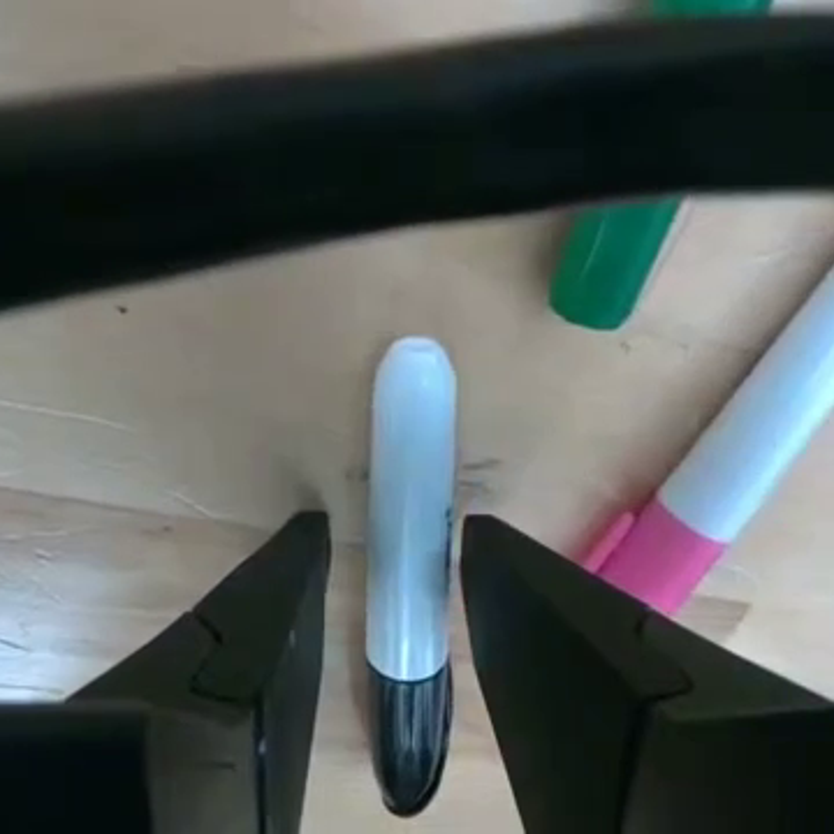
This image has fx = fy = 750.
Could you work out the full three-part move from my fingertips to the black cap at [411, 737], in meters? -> Right: 0.004 m, down: 0.038 m and forward: 0.004 m.
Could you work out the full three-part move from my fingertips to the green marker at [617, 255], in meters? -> Right: 0.027 m, up: 0.043 m and forward: 0.002 m.
